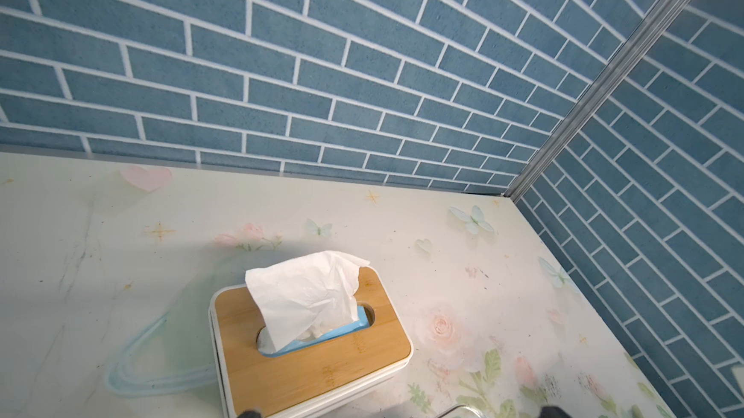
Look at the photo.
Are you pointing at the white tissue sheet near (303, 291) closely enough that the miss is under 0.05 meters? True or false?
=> False.
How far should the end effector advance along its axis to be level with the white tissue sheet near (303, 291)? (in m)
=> Roughly 0.122 meters.
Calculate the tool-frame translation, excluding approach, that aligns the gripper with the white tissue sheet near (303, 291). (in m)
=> Left: 0.075 meters, then down: 0.039 meters.
